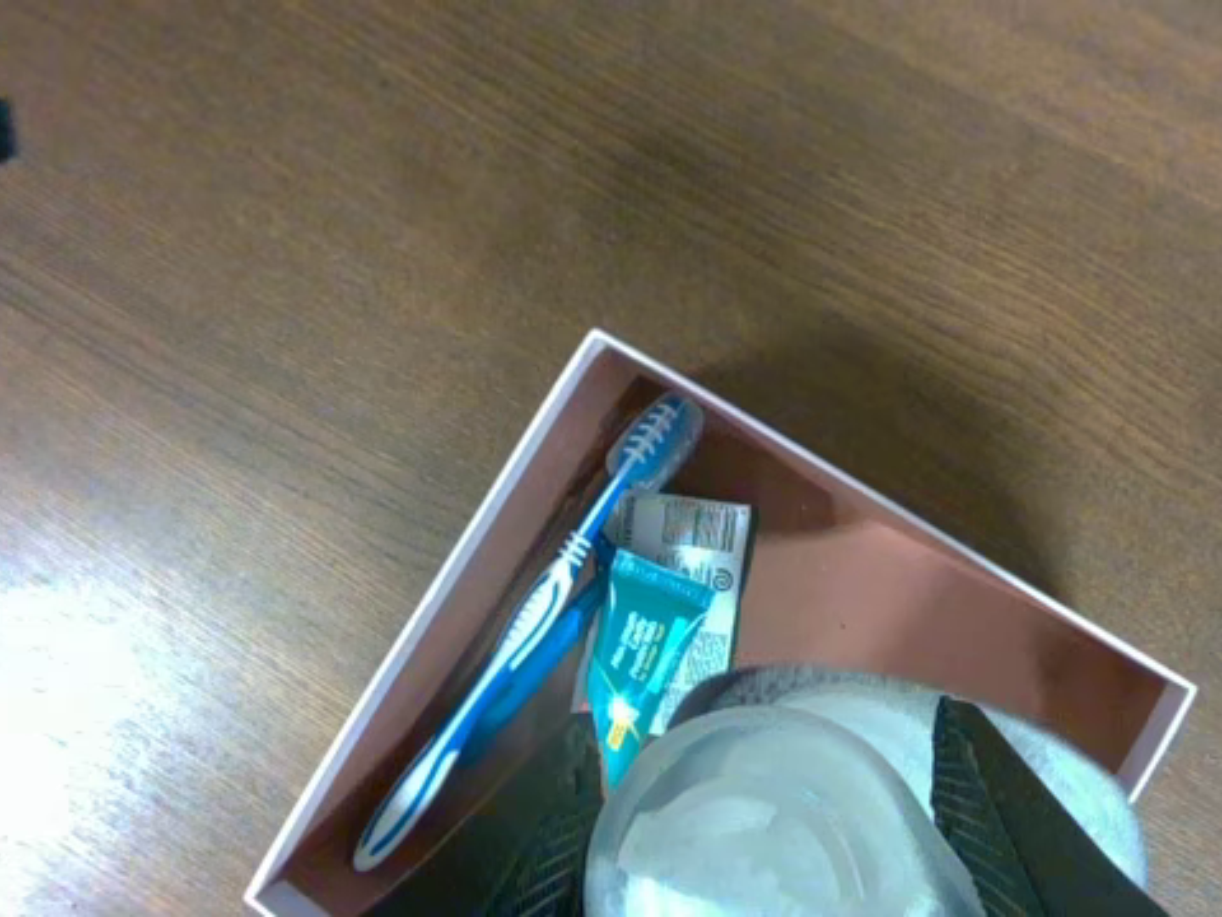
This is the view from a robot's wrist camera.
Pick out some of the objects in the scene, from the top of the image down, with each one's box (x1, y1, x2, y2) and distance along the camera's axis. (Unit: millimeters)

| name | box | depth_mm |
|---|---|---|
| brown cardboard box | [244, 331, 1197, 917] | 315 |
| blue toothbrush | [354, 395, 703, 871] | 277 |
| white packet | [603, 494, 751, 736] | 289 |
| blue toothbrush | [461, 537, 614, 762] | 282 |
| teal packet | [586, 550, 715, 787] | 262 |

